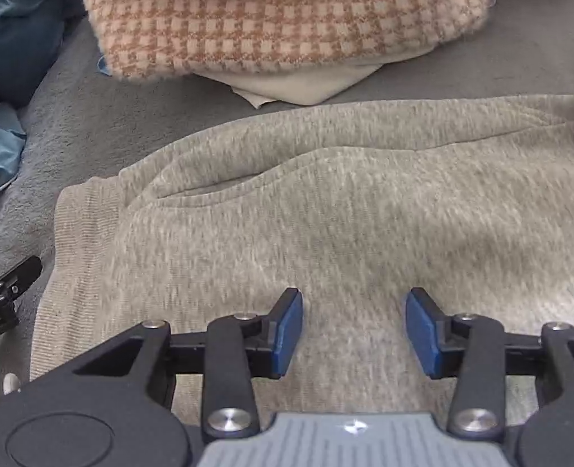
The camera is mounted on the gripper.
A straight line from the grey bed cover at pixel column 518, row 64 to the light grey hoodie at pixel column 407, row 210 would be 5.7 inches long.
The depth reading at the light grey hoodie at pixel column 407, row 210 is 6.2 inches.
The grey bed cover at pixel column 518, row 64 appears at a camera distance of 8.4 inches.
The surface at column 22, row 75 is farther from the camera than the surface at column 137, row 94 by 2.8 inches.
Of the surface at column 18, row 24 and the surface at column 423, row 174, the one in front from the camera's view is the surface at column 423, row 174.
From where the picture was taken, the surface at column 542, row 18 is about 9.0 inches away.
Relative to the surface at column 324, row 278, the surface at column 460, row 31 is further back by 2.8 inches.
